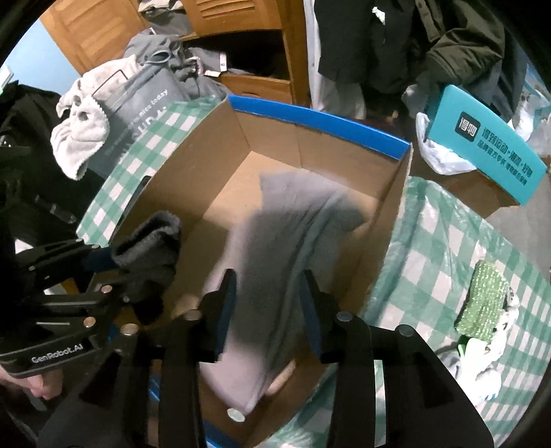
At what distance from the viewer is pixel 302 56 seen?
0.543 meters

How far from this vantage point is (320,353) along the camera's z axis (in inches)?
2.59

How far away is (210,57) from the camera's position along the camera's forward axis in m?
0.670

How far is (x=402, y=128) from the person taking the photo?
0.577 meters

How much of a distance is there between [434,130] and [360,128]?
301 mm

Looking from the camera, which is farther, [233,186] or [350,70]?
[350,70]

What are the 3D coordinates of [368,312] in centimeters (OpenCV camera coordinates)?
(10.3, 9.7, 20.4)

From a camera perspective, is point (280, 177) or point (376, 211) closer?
point (376, 211)

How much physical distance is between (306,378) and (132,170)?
47.9 cm

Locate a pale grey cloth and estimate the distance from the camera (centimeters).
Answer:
[276,262], 25.7 centimeters

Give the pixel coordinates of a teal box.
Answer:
(482, 145)

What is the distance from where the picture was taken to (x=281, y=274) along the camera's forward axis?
25.0 centimetres

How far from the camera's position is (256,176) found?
0.311m

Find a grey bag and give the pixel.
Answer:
[138,117]

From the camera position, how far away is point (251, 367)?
20.8cm

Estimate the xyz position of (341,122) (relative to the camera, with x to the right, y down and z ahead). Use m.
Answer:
(0.065, -0.099, 0.184)

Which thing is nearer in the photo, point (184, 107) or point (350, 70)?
point (350, 70)

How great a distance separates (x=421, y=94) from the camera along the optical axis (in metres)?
0.354

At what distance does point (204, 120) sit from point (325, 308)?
0.239 m

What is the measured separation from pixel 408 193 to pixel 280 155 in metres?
0.190
